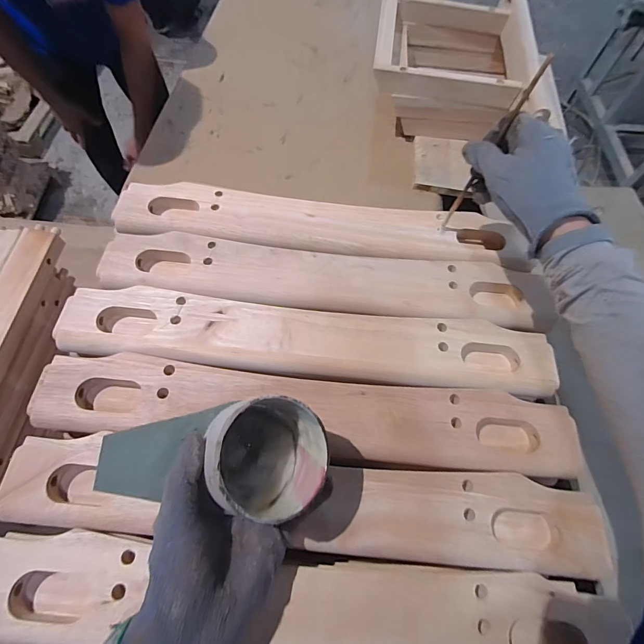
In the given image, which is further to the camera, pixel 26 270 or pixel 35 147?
pixel 35 147

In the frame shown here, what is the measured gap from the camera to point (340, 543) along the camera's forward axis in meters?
0.298

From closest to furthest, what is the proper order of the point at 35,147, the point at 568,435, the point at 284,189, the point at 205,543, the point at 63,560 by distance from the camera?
1. the point at 205,543
2. the point at 63,560
3. the point at 568,435
4. the point at 284,189
5. the point at 35,147

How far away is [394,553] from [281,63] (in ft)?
3.582

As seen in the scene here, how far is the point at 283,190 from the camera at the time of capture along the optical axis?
783mm

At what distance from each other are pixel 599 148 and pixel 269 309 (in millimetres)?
2283

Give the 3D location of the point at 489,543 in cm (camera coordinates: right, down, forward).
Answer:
(13.5, 17.9, 29.9)

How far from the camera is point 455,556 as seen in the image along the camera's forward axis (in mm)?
294

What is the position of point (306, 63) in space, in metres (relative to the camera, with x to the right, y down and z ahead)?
(-0.040, -0.670, 0.965)

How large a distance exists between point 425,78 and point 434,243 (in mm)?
513

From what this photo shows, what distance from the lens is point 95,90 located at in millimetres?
1180

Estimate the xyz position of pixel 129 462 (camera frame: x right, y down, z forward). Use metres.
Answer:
(-0.126, 0.092, 0.243)

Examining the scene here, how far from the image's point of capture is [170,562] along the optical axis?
223 millimetres

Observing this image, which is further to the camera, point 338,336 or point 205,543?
point 338,336

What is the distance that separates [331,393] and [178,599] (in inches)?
7.34

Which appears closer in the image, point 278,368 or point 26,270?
point 278,368

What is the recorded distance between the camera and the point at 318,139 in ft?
2.775

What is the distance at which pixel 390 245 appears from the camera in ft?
1.410

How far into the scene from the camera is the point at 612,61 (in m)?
1.877

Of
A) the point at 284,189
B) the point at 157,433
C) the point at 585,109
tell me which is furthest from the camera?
the point at 585,109

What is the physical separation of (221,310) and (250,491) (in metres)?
0.180

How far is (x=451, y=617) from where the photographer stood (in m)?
0.273

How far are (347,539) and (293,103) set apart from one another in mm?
915
